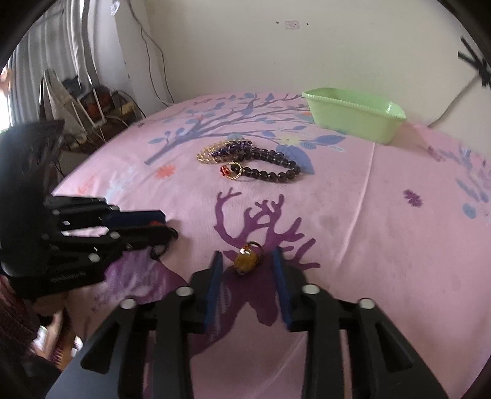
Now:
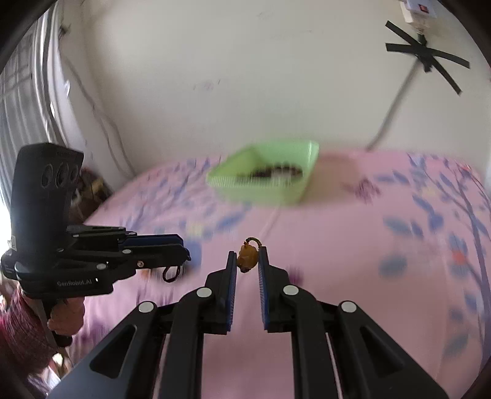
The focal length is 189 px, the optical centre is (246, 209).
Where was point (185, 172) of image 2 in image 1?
[246, 100]
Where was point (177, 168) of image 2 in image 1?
[233, 98]
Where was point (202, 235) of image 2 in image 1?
[301, 144]
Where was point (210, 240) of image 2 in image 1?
[313, 148]
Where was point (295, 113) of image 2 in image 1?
[375, 73]
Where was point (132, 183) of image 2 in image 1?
[173, 107]
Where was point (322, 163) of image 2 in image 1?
hidden
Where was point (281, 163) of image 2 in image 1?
hidden
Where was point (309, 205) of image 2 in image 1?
[398, 147]
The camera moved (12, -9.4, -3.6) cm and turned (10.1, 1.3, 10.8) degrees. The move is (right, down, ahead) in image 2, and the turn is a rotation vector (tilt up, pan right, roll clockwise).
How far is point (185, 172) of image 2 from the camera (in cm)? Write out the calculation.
Match in image 1: (246, 100)
Lens distortion: too large to triangulate
Depth by eye ≈ 52.2 cm
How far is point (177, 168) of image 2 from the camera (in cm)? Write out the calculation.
Match in image 1: (233, 98)
Lens distortion: too large to triangulate
Depth by eye ≈ 58.0 cm
